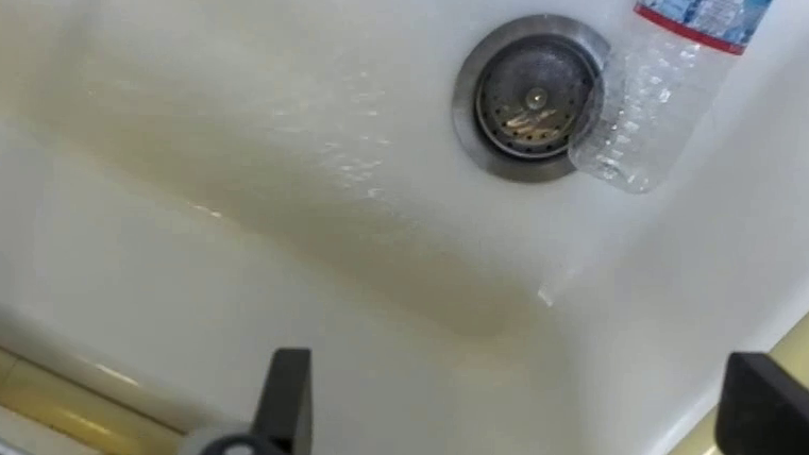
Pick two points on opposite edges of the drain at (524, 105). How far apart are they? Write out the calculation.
Physical size ≈ 10.9 cm
Endpoints: (491, 172), (568, 18)
Size in the image = √((568 - 491)² + (172 - 18)²) = 172 px
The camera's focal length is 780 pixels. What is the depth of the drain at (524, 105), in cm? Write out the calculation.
Distance from the camera = focal length × physical size / size in the image = 780 × 10.9 / 172 = 49.4 cm
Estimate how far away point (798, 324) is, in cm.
40.8
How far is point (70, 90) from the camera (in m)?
0.53
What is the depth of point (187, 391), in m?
0.46
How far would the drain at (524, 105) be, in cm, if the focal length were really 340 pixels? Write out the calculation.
Distance from the camera = focal length × physical size / size in the image = 340 × 10.9 / 172 = 21.5 cm
